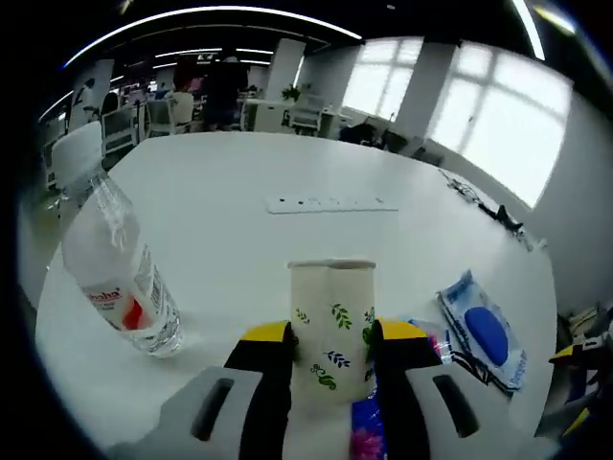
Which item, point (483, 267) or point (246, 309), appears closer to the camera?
point (246, 309)

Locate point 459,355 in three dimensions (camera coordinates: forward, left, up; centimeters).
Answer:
(16.8, -15.3, -13.7)

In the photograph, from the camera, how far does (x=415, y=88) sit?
2.235m

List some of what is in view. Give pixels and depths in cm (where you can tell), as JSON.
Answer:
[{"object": "leaf-print cup", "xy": [331, 327], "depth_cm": 8.5}, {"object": "water bottle", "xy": [121, 279]}, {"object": "worktop", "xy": [239, 220], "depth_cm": 28.1}]

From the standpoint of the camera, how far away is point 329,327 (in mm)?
85

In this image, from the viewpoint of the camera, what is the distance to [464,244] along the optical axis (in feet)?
1.376

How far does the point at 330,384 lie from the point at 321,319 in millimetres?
38

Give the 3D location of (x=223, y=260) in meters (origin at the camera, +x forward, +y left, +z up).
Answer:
(0.218, 0.122, -0.028)

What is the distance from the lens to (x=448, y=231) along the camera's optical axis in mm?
448

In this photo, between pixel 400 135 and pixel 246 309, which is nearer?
pixel 246 309

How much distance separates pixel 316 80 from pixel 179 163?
574.1 cm

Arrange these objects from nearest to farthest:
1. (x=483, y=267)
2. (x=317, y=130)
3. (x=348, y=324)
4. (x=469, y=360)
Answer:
1. (x=348, y=324)
2. (x=469, y=360)
3. (x=483, y=267)
4. (x=317, y=130)

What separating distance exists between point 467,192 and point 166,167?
1259 millimetres

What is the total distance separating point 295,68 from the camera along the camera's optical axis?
3826 mm

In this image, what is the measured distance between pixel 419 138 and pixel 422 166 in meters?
0.809

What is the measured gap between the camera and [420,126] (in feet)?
7.679

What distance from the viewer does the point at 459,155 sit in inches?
77.57

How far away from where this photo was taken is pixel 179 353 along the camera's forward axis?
122 millimetres
